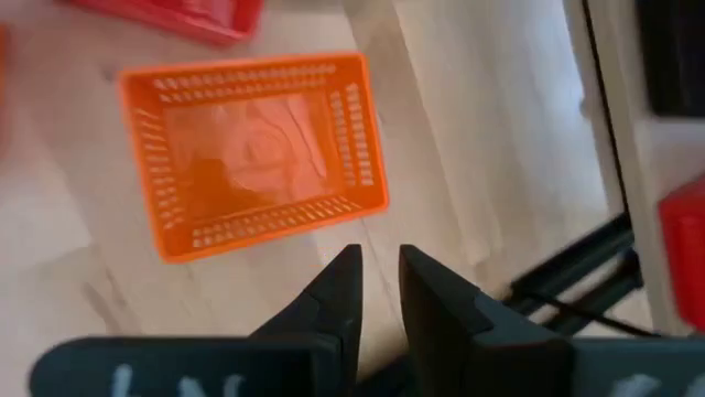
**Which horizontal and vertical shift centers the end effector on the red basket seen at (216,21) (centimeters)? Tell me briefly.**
The move is 11.4 cm left and 8.8 cm up.

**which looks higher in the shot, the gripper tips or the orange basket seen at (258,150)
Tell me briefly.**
In the shot, the orange basket seen at (258,150) appears higher than the gripper tips.

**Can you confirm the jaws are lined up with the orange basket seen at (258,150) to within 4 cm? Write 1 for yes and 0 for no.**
0

